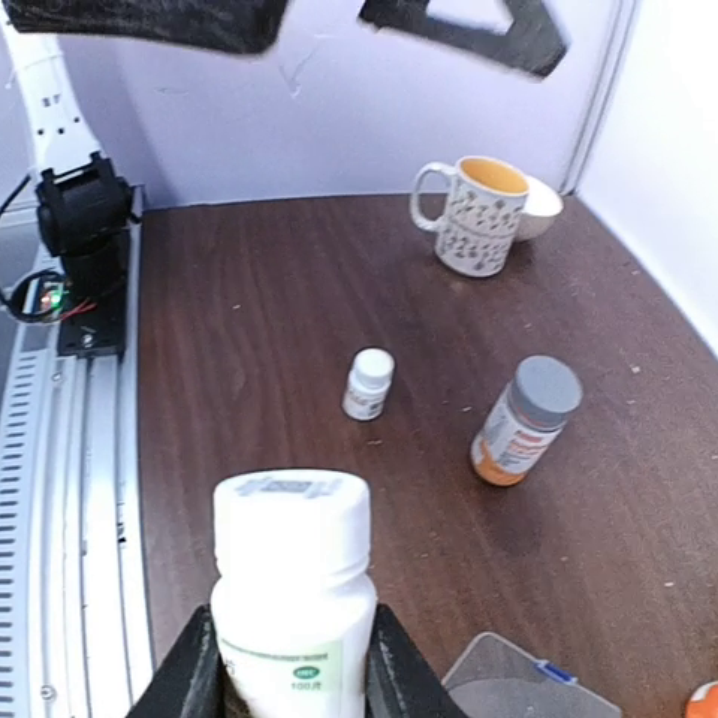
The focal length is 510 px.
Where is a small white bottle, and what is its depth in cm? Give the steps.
Location: (373, 367)
Endpoints: (349, 378), (387, 391)
Span in the image = √((387 - 349)² + (391 - 378)²) = 40 px
Actual span ≈ 3.3 cm
Depth = focal length · actual span / span in the image = 510 · 3.3 / 40 = 42.1 cm
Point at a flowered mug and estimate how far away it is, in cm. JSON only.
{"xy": [476, 231], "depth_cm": 51.7}
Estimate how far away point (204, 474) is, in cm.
38.6
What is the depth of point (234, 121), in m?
0.625
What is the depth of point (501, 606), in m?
0.318
